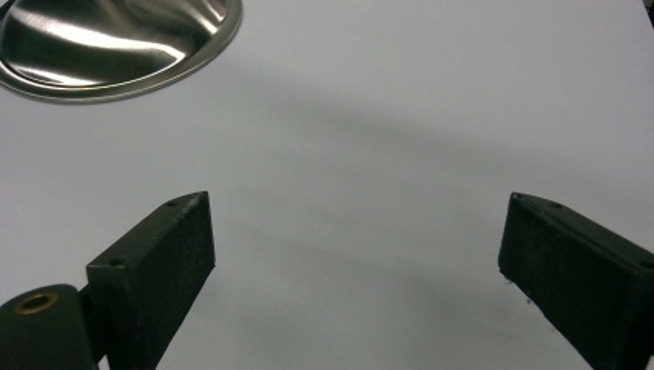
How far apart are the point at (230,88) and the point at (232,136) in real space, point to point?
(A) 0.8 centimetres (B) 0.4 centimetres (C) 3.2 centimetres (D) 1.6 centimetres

(C) 3.2 centimetres

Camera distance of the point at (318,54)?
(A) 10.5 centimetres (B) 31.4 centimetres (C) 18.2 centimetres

(C) 18.2 centimetres

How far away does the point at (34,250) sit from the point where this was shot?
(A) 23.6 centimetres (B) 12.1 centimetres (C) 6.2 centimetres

(B) 12.1 centimetres

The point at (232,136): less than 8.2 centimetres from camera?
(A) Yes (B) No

(B) No

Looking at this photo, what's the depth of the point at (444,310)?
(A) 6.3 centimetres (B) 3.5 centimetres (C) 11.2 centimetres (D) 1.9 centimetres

(C) 11.2 centimetres

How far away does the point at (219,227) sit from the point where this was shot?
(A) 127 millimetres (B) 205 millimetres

(A) 127 millimetres

